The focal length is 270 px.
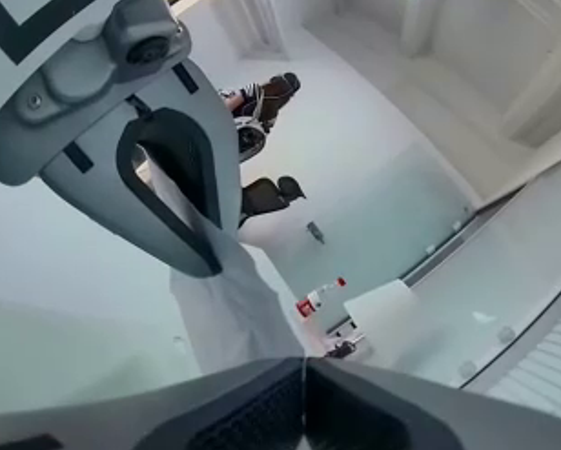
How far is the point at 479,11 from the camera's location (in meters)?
1.537

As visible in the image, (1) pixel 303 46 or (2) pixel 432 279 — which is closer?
(2) pixel 432 279

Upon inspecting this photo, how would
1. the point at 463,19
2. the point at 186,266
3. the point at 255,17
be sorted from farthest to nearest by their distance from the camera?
the point at 255,17 > the point at 463,19 > the point at 186,266

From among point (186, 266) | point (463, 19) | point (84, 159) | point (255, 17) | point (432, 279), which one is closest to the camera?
point (84, 159)

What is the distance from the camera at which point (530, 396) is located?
23.9cm

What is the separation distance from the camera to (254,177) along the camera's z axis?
2.377m

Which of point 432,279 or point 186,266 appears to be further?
point 432,279

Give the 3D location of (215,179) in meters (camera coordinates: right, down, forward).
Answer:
(-0.035, -0.025, 0.148)

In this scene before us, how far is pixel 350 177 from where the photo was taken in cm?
219.7

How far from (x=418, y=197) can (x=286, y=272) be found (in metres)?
1.208

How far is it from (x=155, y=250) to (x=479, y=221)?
2.265 metres

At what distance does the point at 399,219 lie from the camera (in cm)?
203.0

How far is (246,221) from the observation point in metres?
2.310

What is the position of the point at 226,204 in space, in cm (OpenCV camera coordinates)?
(-3.0, -1.1, 15.4)

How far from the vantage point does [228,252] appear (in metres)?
0.147

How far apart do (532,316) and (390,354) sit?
0.337m

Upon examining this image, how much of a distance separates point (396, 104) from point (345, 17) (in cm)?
137.3

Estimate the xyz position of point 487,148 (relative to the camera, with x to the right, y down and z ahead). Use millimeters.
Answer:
(1785, -678, 1982)

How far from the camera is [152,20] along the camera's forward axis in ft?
0.283

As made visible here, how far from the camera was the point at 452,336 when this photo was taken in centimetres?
55.2

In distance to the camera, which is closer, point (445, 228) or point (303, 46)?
point (445, 228)

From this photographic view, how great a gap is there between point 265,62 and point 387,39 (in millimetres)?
1326

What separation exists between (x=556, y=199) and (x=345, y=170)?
1.629 m
